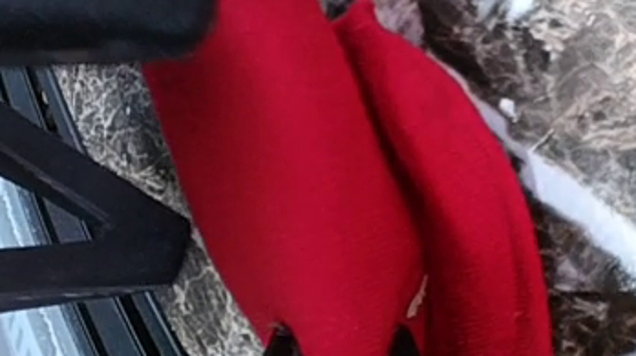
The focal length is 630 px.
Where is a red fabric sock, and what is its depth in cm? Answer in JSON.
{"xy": [353, 190], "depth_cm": 7.6}
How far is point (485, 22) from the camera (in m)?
0.089
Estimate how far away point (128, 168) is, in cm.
16.3
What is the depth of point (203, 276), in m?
0.139
